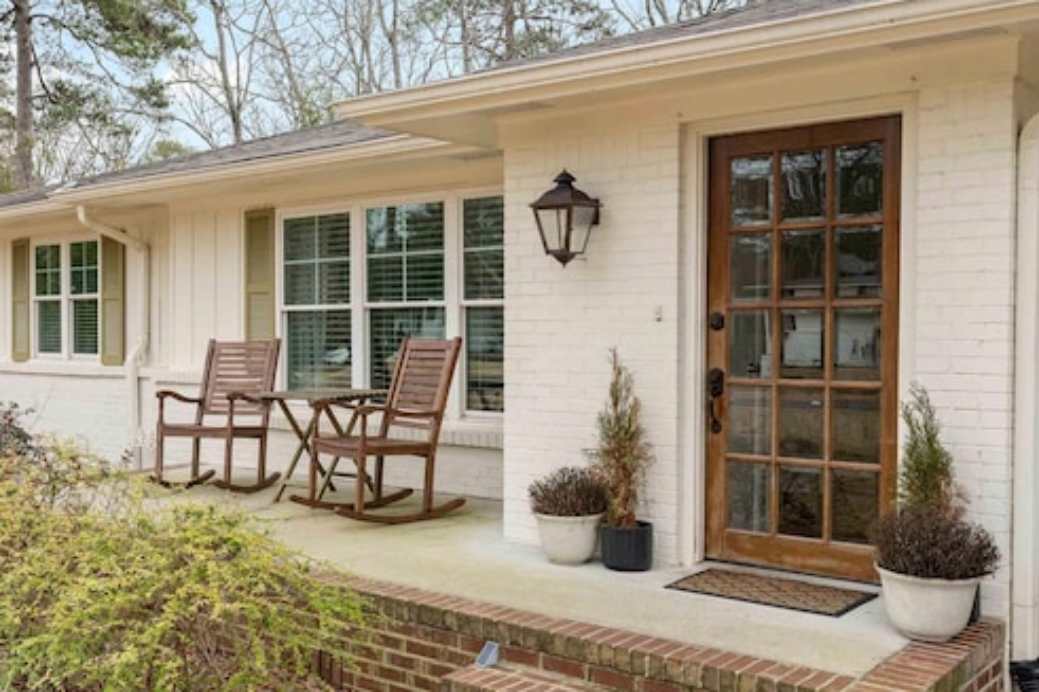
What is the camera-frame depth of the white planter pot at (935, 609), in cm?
344.9
